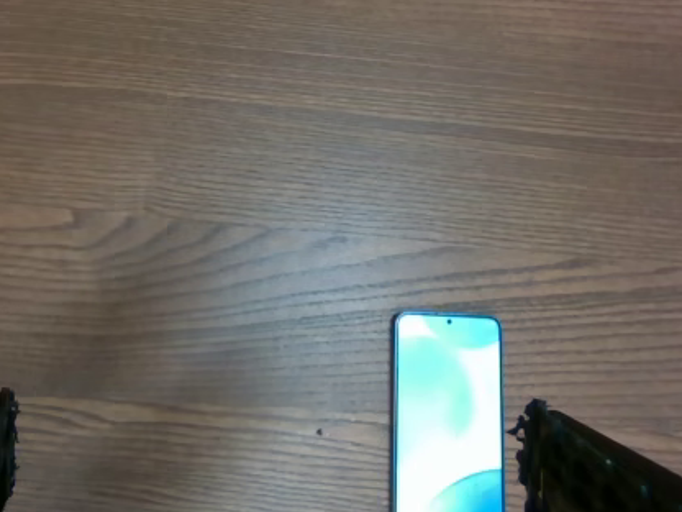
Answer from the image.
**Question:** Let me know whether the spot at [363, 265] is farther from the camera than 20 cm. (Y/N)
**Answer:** Y.

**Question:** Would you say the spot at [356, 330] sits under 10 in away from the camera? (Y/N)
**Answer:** N.

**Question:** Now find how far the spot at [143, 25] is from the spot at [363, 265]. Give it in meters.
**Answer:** 0.234

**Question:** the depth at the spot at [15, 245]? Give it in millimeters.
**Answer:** 326

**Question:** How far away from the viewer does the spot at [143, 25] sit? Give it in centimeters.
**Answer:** 36.6

